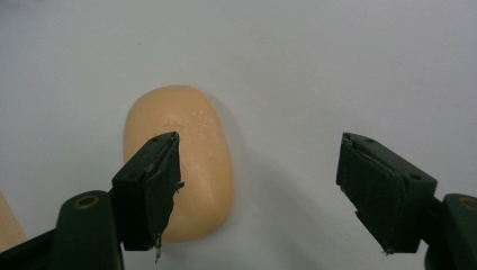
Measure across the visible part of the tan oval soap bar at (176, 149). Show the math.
Physical size ≈ 8.9 cm
Opposite edges: (149, 92), (214, 228)
Size in pixels = sqrt((214 - 149)^2 + (228 - 92)^2) = 151 px
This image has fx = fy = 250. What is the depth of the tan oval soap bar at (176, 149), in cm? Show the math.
Depth = focal length * physical size / size in pixels = 250 * 8.9 / 151 = 14.7 cm
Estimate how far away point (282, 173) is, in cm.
15.2
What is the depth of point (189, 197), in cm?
12.7
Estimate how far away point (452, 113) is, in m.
0.162
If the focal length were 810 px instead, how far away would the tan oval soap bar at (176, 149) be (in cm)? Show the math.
Depth = focal length * physical size / size in pixels = 810 * 8.9 / 151 = 47.7 cm
